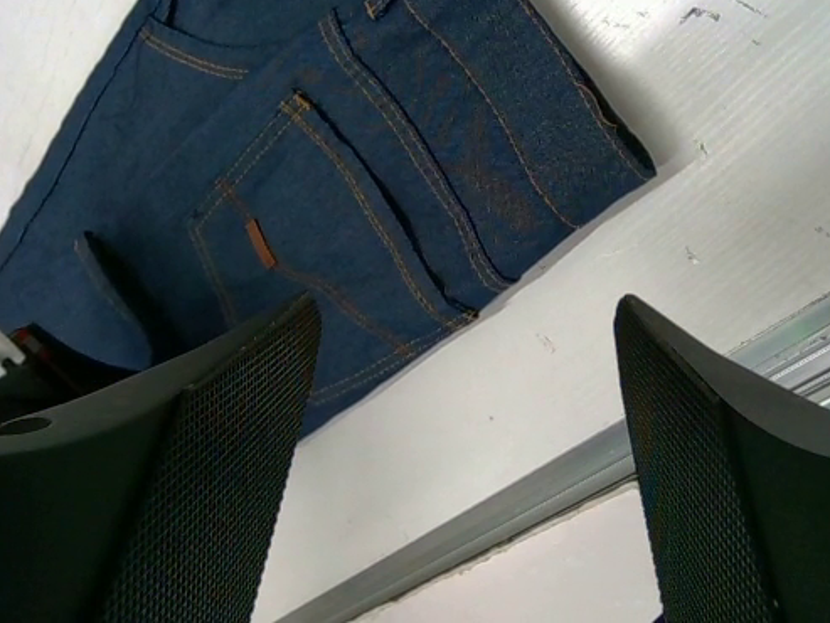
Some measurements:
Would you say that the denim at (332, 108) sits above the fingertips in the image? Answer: Yes.
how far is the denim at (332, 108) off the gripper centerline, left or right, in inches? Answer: From here, 3 inches left.
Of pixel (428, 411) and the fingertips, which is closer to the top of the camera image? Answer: The fingertips are nearer the top of the camera image than pixel (428, 411).
